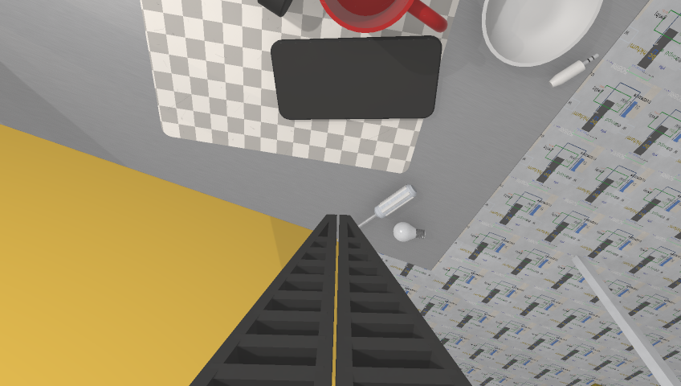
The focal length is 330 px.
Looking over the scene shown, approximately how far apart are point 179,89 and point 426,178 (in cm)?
28.0

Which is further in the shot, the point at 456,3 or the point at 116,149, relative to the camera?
the point at 116,149

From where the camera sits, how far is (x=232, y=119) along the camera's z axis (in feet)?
1.16

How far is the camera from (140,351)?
0.53 metres

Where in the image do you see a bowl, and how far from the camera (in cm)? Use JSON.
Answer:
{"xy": [536, 28], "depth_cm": 28.6}

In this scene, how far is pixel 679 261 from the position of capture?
4.595 ft

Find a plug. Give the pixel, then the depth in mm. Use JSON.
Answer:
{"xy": [570, 71], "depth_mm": 298}

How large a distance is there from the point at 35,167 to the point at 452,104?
2.879 ft

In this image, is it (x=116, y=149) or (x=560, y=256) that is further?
(x=560, y=256)

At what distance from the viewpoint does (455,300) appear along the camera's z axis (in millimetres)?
1625

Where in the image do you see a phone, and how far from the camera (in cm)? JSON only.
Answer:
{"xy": [356, 77], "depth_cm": 31.4}

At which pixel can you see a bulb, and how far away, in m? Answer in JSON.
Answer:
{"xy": [407, 232], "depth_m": 0.398}

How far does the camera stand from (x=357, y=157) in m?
0.37

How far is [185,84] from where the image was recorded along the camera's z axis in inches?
13.22

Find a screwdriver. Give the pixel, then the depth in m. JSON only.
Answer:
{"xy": [392, 203], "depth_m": 0.382}

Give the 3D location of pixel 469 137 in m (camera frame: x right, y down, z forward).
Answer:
(0.136, -0.058, 0.349)

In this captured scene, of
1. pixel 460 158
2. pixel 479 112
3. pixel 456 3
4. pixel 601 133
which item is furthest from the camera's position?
pixel 601 133

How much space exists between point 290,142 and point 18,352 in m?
0.50

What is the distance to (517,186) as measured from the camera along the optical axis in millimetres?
1249

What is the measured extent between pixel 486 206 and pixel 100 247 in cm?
123.4

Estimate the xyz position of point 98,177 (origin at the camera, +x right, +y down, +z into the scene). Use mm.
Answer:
(-565, -37, 773)

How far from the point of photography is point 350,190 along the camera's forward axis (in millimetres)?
395
